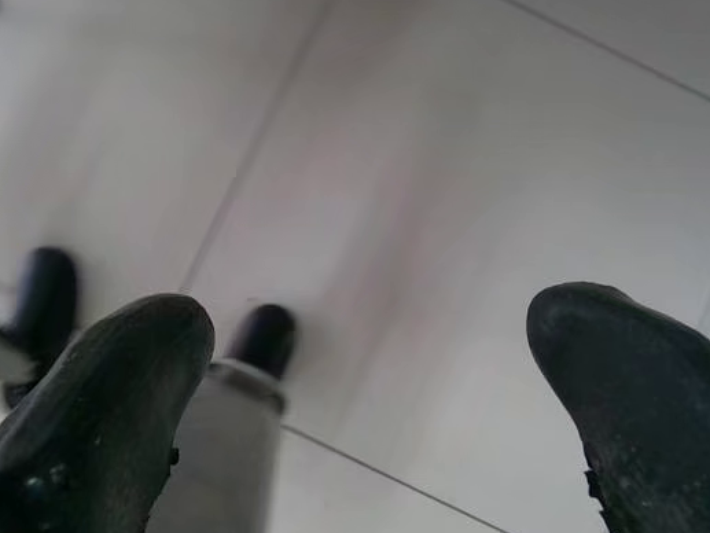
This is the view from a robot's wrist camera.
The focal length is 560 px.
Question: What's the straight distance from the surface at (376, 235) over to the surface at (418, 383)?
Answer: approx. 17.1cm

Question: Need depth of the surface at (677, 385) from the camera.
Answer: approx. 6.8cm

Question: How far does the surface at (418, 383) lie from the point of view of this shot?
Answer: approx. 62.4cm

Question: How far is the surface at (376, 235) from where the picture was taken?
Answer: approx. 63.2cm

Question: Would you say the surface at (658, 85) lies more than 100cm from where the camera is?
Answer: no

